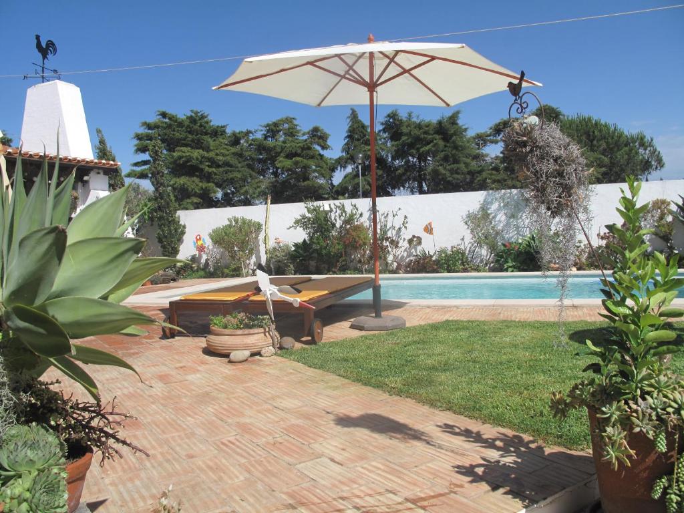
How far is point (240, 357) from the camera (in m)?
6.113
